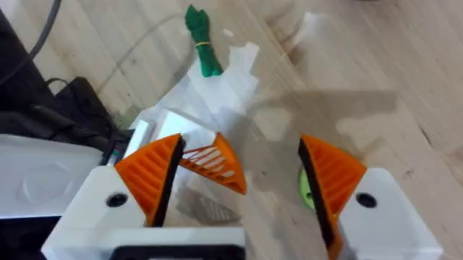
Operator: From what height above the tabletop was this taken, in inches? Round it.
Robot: 15
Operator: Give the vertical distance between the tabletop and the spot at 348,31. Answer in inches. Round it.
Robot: 0
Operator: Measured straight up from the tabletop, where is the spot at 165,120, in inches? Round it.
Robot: 7
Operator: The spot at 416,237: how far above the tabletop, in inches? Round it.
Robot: 12
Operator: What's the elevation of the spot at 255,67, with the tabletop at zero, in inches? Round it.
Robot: 0
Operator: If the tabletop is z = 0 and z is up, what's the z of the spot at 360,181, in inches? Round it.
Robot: 11
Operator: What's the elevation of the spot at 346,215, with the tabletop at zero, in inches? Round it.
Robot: 12
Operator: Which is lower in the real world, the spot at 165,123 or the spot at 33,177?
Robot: spot at 165,123
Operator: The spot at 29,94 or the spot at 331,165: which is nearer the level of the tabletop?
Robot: spot at 29,94
